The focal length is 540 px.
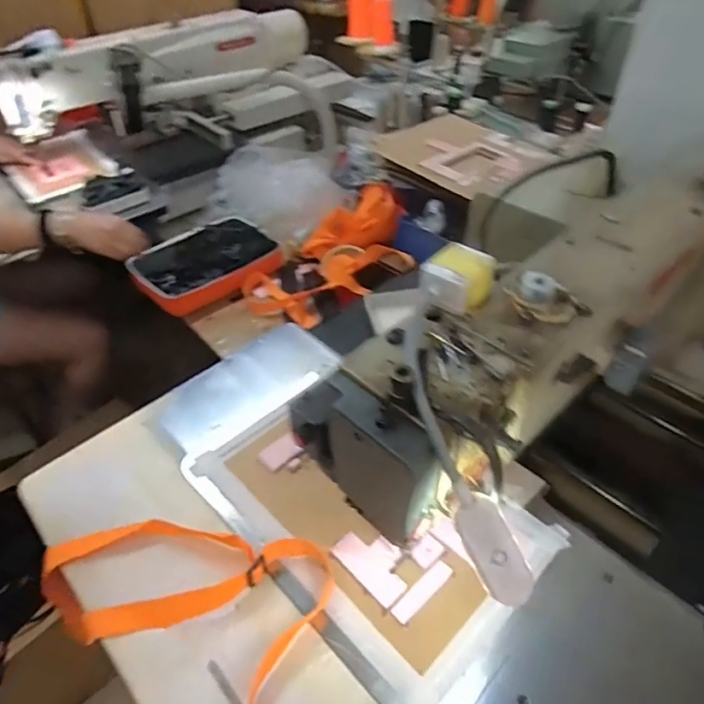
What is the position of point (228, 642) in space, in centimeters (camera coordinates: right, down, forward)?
(-11.3, 26.4, 48.9)

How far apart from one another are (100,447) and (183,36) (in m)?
1.138

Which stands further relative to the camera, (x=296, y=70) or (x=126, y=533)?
(x=296, y=70)

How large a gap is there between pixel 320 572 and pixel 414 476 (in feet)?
0.689

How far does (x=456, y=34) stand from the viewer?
218.9cm

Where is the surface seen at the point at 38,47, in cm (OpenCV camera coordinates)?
(-68.6, -66.5, 114.6)

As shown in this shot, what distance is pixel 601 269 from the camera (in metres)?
0.510

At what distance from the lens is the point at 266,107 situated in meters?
1.486

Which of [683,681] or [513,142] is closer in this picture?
[683,681]

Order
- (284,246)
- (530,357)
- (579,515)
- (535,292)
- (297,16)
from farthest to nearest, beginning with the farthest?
1. (297,16)
2. (284,246)
3. (579,515)
4. (535,292)
5. (530,357)

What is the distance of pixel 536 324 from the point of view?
1.429ft

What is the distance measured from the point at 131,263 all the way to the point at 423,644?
849mm

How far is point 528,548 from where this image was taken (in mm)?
547

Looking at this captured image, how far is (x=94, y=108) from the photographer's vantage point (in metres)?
1.308

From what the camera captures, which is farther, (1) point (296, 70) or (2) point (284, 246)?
(1) point (296, 70)

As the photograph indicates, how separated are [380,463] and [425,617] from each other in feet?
0.702

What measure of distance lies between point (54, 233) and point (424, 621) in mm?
872

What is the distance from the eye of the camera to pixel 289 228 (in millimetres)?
1089

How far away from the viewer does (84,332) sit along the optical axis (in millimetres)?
1387

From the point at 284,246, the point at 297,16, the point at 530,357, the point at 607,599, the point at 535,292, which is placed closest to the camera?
the point at 530,357

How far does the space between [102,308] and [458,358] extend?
1240mm

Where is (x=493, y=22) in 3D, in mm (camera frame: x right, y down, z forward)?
(494, -1153, 1868)

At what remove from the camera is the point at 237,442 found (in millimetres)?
644
